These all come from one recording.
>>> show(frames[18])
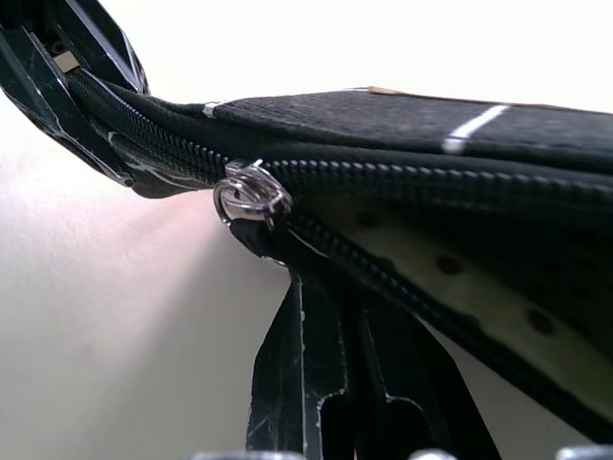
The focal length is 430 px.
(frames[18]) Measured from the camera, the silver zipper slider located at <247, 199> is 65 millimetres away.
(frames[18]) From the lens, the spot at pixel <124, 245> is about 165 millimetres away.
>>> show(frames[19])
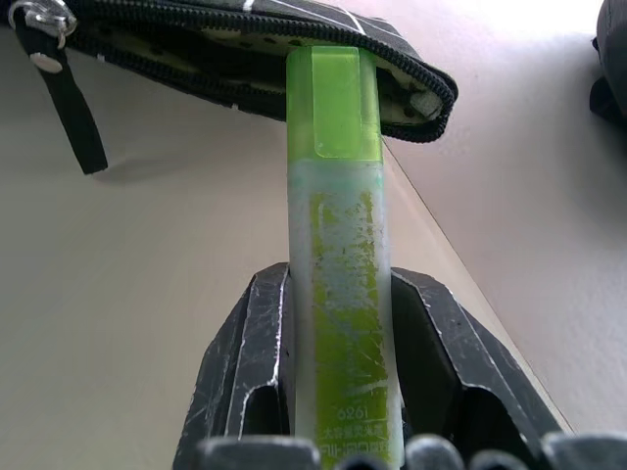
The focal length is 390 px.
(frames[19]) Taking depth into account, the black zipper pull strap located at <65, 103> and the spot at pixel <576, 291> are 233 millimetres apart.
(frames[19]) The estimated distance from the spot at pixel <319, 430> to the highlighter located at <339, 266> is 35 millimetres.
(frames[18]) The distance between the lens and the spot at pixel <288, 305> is 71 millimetres.
